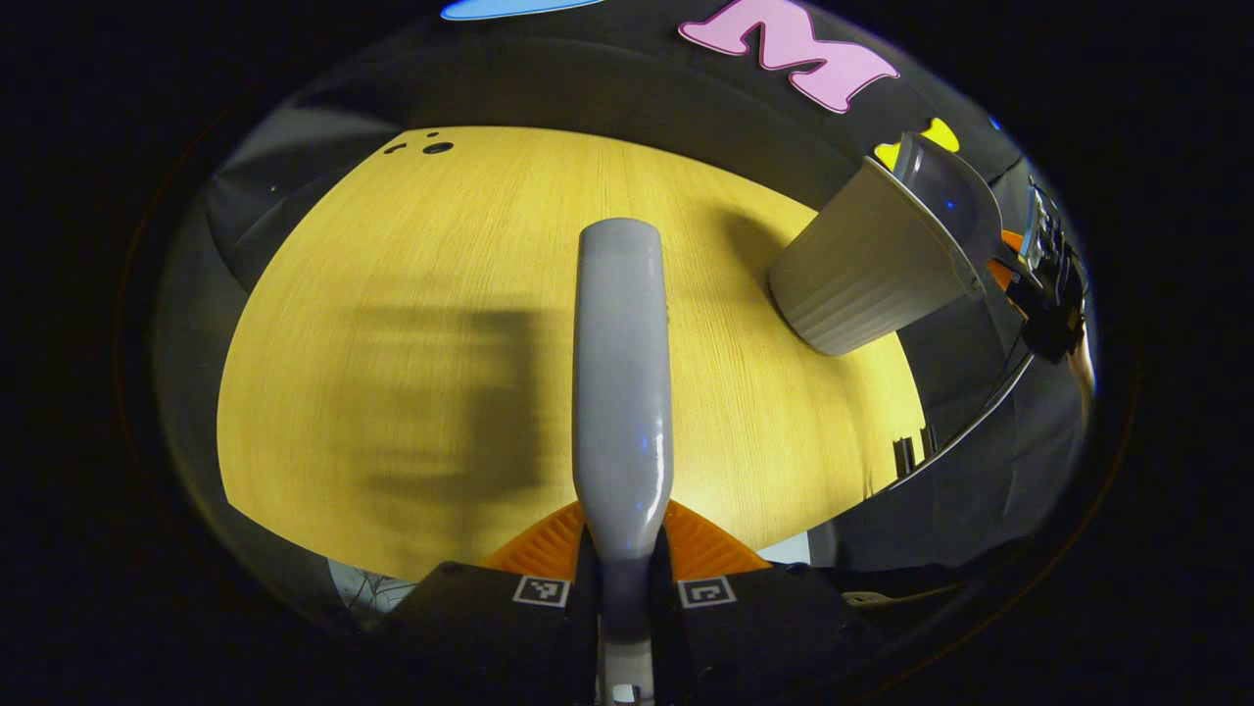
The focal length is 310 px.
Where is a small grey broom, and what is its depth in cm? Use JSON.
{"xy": [622, 373], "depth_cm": 10.1}
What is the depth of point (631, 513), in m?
0.087
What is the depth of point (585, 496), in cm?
9.1
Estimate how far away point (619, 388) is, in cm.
9.9
